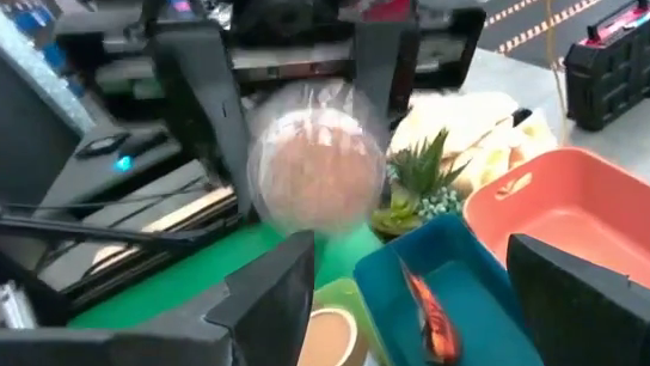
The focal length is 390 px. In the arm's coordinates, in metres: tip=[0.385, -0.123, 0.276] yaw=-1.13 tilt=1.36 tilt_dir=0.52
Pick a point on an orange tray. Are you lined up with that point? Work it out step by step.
Orange tray: at (566, 199)
Where the gripper would land, going straight down: below the image
Error right in the image ≈ 0.132 m
Error up in the image ≈ 0.273 m
Image right, in the arm's axes = (cos(yaw), sin(yaw)) = (cos(-1.13), sin(-1.13)) = (0.427, -0.904)
Image up, in the arm's axes = (-sin(yaw), cos(yaw)) = (0.904, 0.427)
Move = error right · image right + error up · image up = 0.132 · (0.427, -0.904) + 0.273 · (0.904, 0.427) = (0.303, -0.003) m
Target = tip + move = (0.385, -0.123) + (0.303, -0.003) = (0.688, -0.126) m
Length of the move = √(0.303² + (-0.003)²) = 0.303 m
Lined up (within 0.02 m)? 0.303 ≥ 0.02, so no
